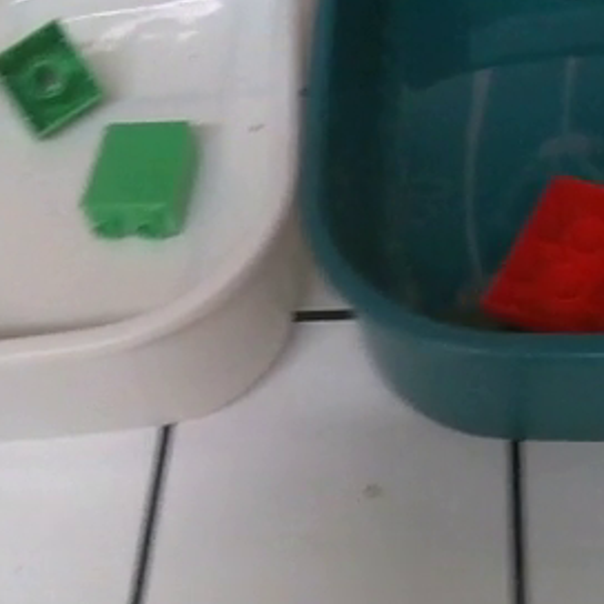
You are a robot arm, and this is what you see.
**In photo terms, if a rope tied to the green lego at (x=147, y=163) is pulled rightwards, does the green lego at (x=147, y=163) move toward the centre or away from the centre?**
Toward the centre.

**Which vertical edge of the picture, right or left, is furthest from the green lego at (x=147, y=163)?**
Right.

